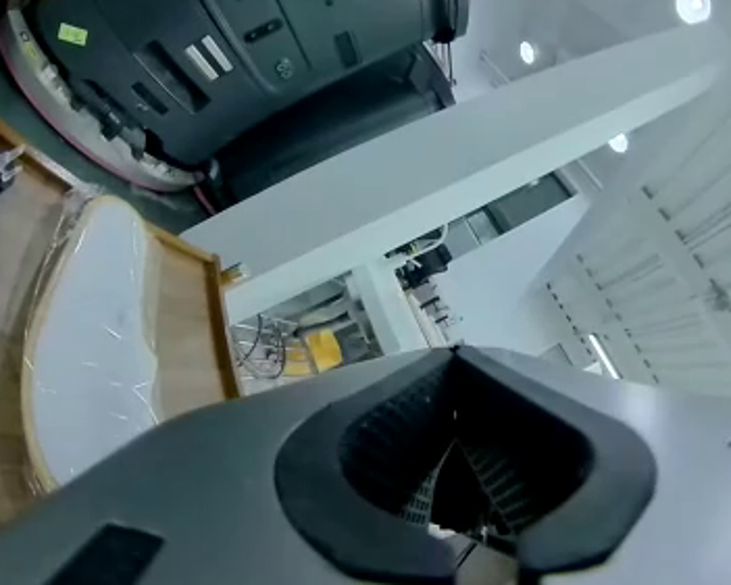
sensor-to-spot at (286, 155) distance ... 1038 mm
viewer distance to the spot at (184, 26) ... 465 mm
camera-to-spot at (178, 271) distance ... 396 mm
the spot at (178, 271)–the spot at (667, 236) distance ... 2944 mm
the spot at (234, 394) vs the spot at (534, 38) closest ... the spot at (234, 394)
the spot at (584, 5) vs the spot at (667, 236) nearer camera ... the spot at (667, 236)
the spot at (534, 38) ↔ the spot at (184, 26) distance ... 5271 mm
